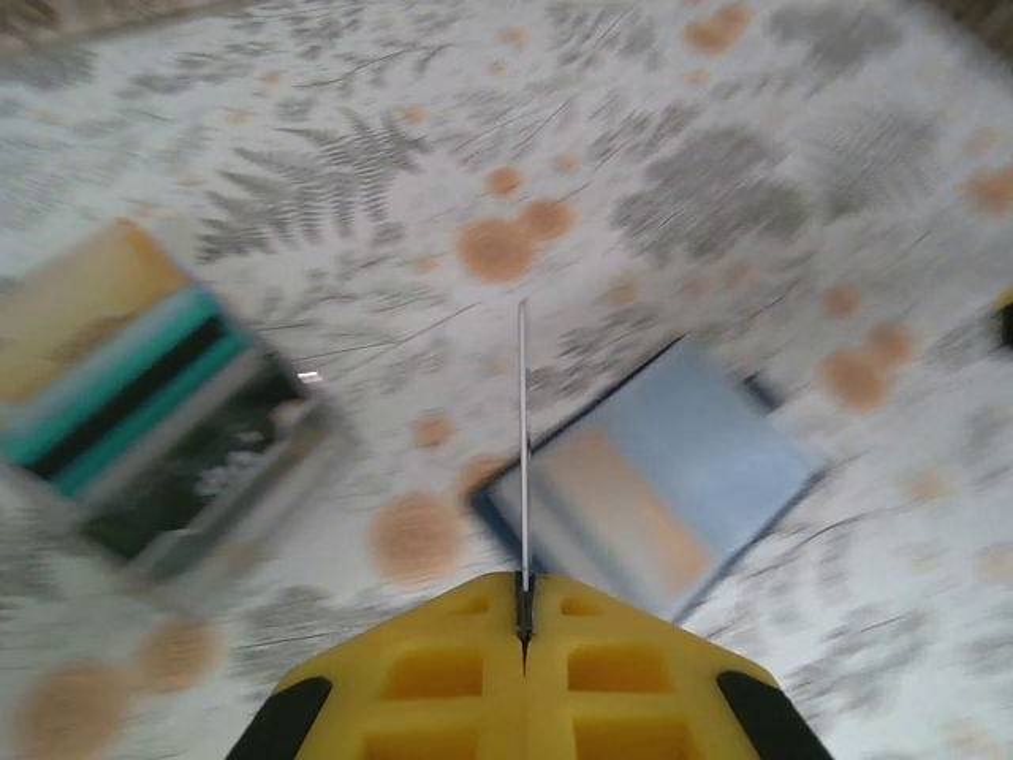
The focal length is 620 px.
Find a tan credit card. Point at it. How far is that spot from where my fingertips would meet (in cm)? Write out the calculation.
Where the fingertips would meet: at (523, 606), depth ≈ 9.4 cm
Tan credit card: at (106, 281), depth ≈ 24.3 cm
Ahead = object depth − fingertip depth = 24.3 − 9.4 = 14.9 cm
Right of the fingertips ≈ -16.3 cm
Down from the fingertips ≈ -7.4 cm
Straight-line distance = √(ahead² + right² + down²) = √(14.9² + (-16.3)² + (-7.4)²) = 23.3 cm
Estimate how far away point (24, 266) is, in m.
0.322
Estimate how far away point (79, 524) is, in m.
0.216
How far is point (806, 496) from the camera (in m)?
0.315
